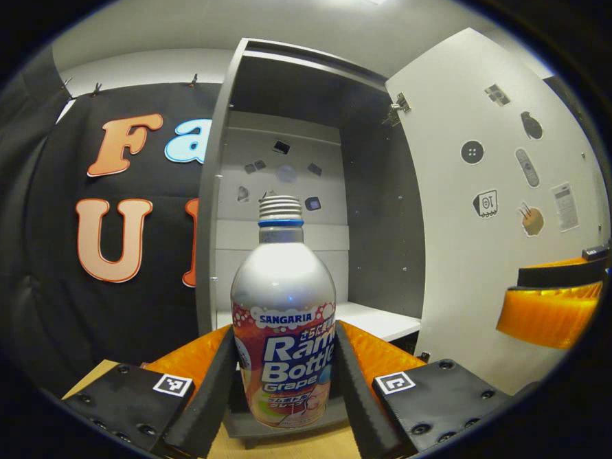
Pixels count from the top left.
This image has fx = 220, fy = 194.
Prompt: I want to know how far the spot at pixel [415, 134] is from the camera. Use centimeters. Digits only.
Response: 36.3

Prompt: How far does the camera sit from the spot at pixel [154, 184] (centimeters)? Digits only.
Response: 57.9

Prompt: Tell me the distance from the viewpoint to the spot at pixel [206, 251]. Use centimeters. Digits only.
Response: 20.8

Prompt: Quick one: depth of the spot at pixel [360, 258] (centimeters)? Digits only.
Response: 55.9

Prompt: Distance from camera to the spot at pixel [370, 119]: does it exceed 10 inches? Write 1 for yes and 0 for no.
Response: 1

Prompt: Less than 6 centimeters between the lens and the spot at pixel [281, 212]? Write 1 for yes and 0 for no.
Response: 0

